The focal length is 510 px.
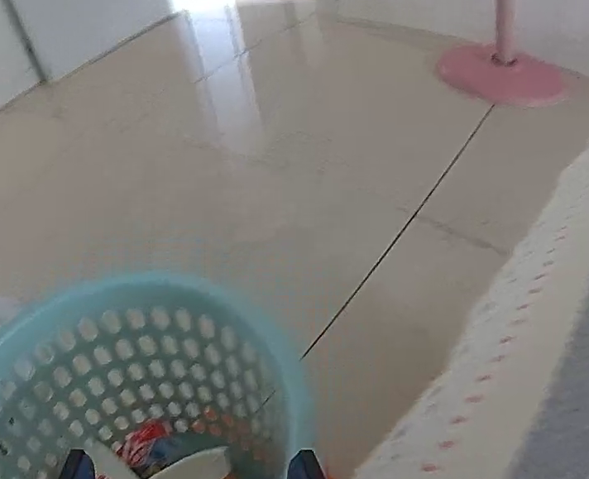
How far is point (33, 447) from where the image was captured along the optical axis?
37.2 cm

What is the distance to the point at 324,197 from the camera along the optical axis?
995mm

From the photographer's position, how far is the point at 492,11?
4.681ft

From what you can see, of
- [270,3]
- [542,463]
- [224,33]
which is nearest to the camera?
[542,463]

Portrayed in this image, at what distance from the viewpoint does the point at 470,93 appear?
1269 millimetres

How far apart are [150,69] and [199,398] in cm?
148.8

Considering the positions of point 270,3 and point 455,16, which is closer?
point 455,16

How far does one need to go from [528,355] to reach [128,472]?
0.34 m

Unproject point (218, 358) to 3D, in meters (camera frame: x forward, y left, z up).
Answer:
(0.386, 0.058, -0.092)

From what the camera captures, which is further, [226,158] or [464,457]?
[226,158]

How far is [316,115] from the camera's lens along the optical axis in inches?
49.15

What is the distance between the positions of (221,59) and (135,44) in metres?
0.54

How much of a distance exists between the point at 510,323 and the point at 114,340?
30.8 cm

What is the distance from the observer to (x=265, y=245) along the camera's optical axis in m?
0.91

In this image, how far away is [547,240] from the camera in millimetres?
293

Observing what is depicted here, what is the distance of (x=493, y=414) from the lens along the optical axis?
200mm

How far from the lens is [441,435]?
7.96 inches

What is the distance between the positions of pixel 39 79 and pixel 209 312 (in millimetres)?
1832

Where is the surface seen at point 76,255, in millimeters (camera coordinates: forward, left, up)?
(966, 436, -22)

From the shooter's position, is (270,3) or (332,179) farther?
(270,3)

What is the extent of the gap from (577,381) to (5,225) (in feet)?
4.01

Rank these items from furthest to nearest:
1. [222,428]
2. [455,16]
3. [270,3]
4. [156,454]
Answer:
[270,3]
[455,16]
[222,428]
[156,454]

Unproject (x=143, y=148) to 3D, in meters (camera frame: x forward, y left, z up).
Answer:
(1.245, 0.370, 0.239)
